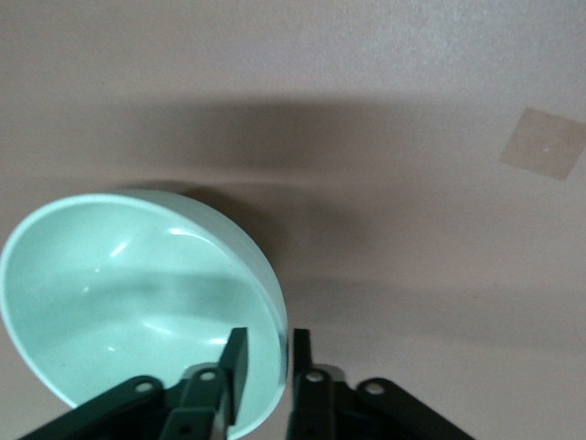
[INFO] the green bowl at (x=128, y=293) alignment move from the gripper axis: Left by 8.3 cm, up by 1.5 cm.
